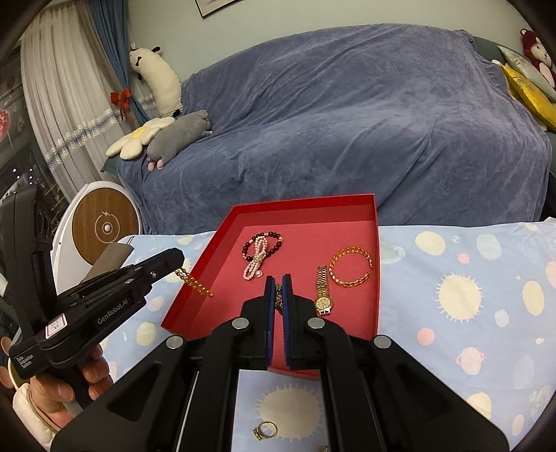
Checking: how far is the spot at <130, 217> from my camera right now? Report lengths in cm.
103.6 cm or so.
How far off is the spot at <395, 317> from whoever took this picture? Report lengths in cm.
Roughly 19.2 cm.
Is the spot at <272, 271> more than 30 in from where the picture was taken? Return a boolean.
False
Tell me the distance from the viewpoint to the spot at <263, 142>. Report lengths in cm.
Somewhere near 76.5 cm.
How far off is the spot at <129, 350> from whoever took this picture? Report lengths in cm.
About 24.2 cm.
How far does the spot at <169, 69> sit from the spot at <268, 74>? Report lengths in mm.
1027 mm or so.
